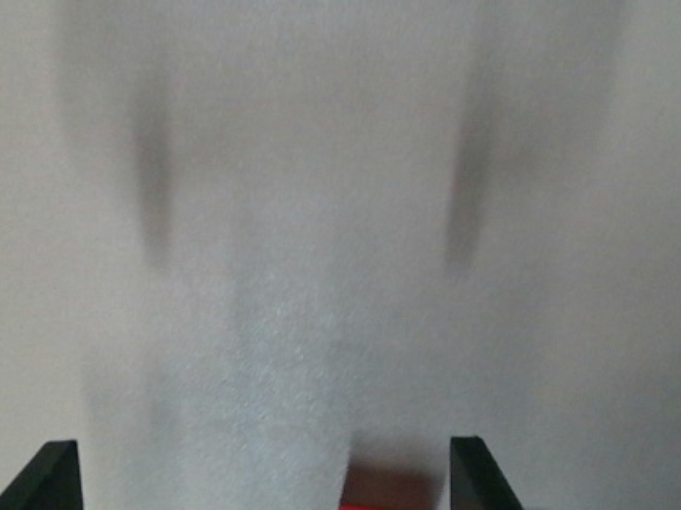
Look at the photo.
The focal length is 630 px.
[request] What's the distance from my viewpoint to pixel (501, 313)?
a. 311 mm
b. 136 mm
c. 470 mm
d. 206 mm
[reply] d
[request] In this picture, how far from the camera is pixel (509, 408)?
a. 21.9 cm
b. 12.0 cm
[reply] a
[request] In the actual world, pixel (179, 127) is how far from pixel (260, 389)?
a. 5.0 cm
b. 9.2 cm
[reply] b
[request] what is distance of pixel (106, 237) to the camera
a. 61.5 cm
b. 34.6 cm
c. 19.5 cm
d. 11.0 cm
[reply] c
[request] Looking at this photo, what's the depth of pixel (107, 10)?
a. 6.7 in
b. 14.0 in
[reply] a
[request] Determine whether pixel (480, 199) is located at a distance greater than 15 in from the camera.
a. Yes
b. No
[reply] b
